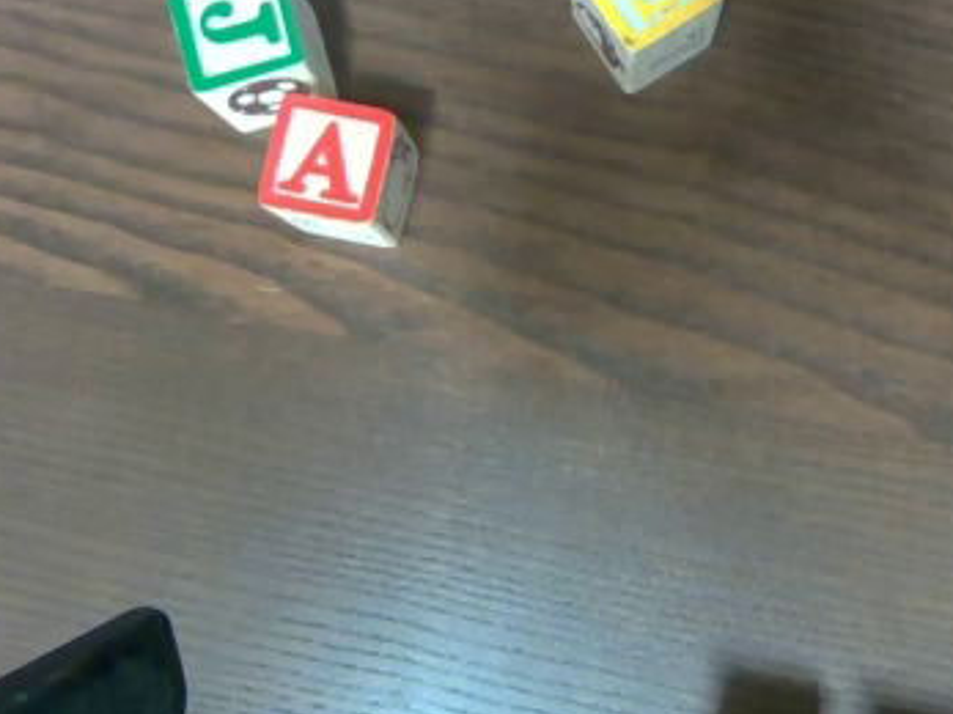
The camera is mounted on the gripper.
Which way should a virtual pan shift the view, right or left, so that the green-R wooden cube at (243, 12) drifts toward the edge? Right
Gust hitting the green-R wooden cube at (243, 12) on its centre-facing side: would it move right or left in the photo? Left
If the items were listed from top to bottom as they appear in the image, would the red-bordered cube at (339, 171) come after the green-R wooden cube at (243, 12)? Yes
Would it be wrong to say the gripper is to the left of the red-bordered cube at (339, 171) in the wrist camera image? Yes
